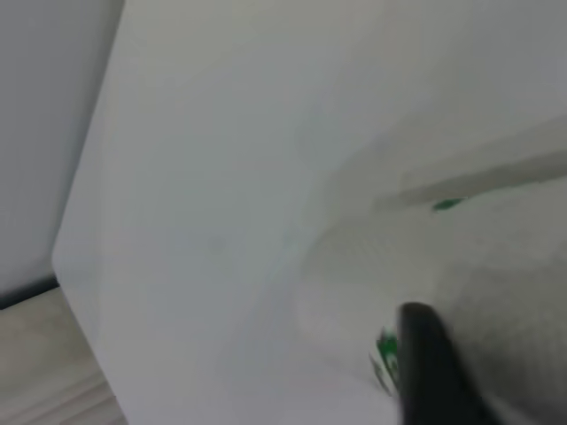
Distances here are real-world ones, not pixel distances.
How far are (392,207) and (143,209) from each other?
0.801ft

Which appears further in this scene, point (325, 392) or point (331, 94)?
point (325, 392)

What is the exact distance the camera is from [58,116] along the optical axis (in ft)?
1.488

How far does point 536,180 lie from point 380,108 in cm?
7.2

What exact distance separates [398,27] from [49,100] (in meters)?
0.316

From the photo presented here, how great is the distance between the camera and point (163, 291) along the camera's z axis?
446 millimetres

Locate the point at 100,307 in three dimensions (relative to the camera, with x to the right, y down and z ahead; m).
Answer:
(-0.195, 0.092, 0.563)

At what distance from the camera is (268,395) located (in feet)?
1.217

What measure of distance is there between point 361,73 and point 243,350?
219mm

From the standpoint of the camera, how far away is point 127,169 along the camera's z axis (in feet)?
1.407

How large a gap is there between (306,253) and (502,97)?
138 mm

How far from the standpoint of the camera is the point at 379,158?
0.243 meters

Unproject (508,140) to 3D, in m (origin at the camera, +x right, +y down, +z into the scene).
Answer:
(0.079, -0.029, 0.198)

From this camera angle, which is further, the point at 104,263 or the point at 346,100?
the point at 104,263

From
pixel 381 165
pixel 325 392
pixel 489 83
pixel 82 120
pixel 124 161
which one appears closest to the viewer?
pixel 489 83

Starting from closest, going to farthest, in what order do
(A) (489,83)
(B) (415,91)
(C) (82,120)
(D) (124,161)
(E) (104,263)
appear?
(A) (489,83), (B) (415,91), (D) (124,161), (C) (82,120), (E) (104,263)

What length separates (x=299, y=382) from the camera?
1.114 feet

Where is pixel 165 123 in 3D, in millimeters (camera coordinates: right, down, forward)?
(-84, -65, 367)

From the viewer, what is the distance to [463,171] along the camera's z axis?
215 millimetres

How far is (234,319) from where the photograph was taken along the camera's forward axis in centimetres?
37.6

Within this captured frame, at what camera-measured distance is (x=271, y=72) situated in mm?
278

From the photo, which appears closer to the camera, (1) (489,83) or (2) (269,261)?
(1) (489,83)

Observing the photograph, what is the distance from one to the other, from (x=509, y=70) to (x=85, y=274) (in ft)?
1.602
